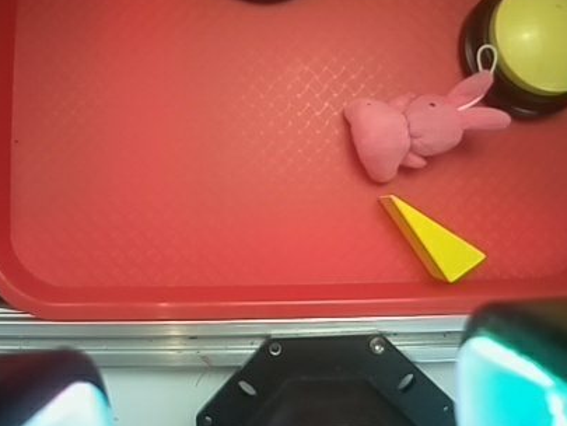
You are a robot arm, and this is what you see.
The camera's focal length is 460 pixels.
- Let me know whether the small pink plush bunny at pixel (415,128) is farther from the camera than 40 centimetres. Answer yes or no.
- no
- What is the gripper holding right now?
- Nothing
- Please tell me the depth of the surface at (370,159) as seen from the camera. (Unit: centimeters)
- 27.1 centimetres
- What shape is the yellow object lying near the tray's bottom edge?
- It is a wedge that narrows towards one end.
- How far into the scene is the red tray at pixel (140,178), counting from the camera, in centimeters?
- 29.3 centimetres
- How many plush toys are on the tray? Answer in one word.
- One
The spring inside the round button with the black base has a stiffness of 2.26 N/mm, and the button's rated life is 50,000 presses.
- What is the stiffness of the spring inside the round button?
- 2.26 N/mm
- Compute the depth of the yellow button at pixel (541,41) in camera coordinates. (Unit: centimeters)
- 26.3 centimetres
